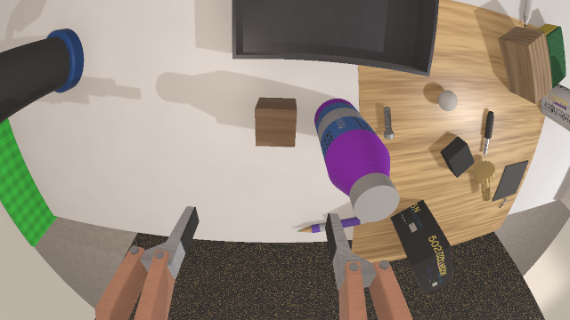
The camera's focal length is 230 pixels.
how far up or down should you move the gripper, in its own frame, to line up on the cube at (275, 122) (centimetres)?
up 1.8 centimetres
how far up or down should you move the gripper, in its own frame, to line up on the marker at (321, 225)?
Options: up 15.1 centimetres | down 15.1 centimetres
down 15.1 centimetres
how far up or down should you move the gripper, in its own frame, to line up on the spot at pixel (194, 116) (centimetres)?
up 1.2 centimetres
